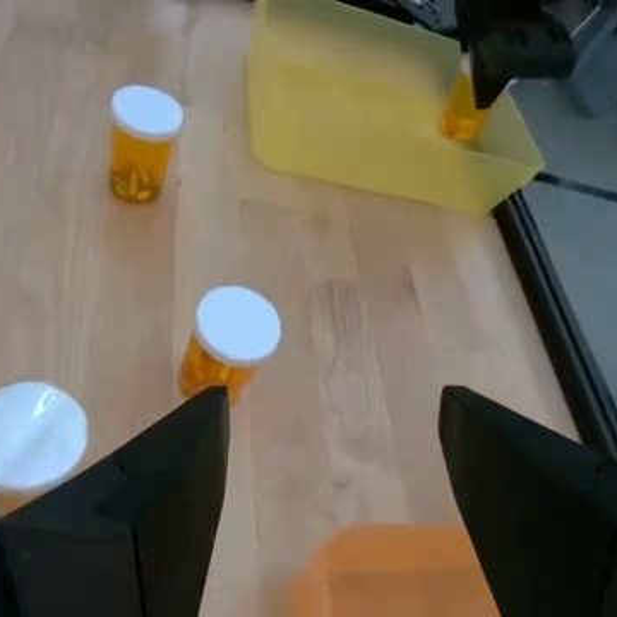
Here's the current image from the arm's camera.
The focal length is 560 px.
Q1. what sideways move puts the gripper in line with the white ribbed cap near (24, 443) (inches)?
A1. Looks like 4.3in to the left.

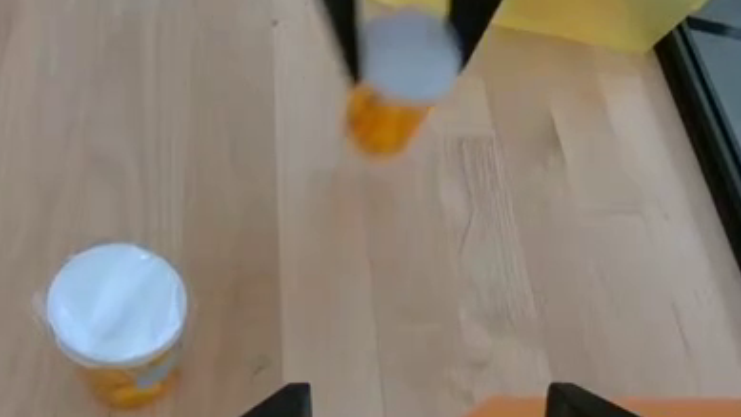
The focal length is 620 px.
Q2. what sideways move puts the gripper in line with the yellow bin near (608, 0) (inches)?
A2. Looks like 6.1in to the right.

